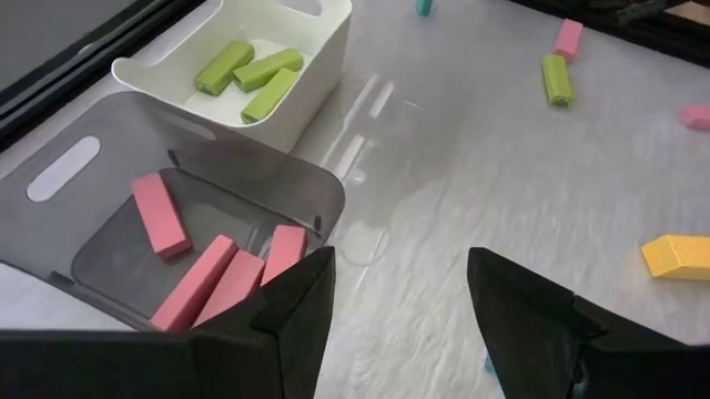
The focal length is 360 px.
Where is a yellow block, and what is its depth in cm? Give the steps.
Pixel: (677, 254)
Edges: (675, 235), (675, 277)
Apparent size = 277 − 235 = 42 px
True size ≈ 3.7 cm
Distance from the camera = focal length × true size / apparent size = 360 × 3.7 / 42 = 31.7 cm
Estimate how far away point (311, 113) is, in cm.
36.4
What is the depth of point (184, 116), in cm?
27.0
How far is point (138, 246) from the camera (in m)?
0.290
